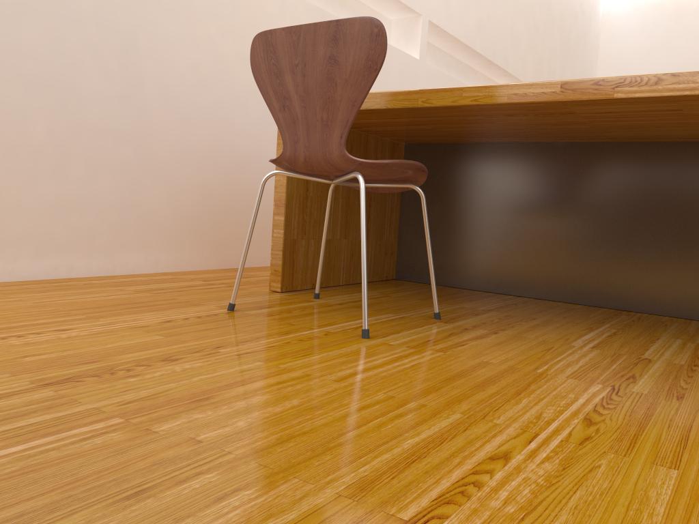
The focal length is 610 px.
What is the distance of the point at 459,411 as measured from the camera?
86cm

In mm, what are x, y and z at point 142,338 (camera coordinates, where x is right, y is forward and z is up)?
(-404, 1182, -149)

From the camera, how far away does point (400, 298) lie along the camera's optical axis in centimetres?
196

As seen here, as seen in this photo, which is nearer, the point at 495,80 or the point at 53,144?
the point at 53,144

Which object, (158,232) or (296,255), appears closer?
(296,255)

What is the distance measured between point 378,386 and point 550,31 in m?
5.58

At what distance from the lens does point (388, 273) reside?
8.06ft

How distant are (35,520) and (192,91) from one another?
78.1 inches

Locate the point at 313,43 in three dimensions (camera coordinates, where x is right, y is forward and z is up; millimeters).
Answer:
(-81, 1361, 492)

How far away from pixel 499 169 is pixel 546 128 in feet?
1.37

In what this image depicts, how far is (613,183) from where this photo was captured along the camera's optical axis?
2023 mm

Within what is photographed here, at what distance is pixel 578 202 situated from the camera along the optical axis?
6.85ft

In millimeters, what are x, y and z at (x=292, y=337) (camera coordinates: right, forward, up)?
(-120, 1277, -159)

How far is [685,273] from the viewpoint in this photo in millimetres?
1914

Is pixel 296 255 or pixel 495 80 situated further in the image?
pixel 495 80

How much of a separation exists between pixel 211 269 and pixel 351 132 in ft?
2.62

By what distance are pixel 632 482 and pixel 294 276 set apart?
1.40m

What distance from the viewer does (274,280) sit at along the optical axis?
1.92m

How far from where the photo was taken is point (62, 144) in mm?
1871

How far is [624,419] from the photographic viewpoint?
0.88 m

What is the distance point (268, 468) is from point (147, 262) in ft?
5.53

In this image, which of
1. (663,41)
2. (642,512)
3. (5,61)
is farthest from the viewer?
(663,41)

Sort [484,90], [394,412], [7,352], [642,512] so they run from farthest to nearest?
[484,90] > [7,352] > [394,412] > [642,512]
